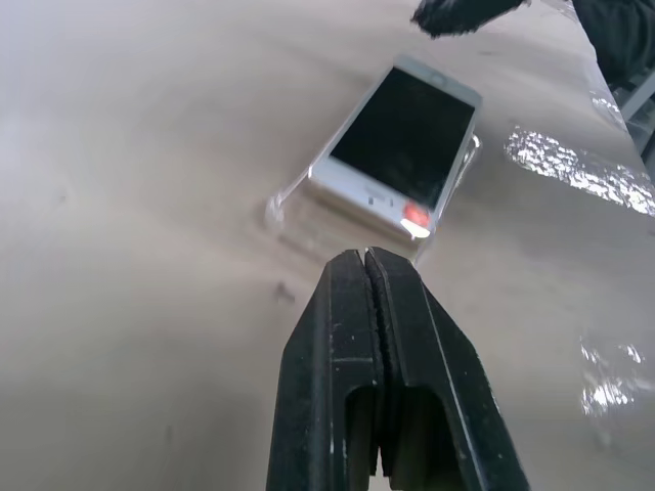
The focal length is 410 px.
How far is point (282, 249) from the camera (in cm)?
14.7
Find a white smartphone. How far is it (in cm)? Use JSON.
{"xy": [392, 161], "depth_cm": 17.6}
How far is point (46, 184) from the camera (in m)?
0.138
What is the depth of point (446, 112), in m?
0.212
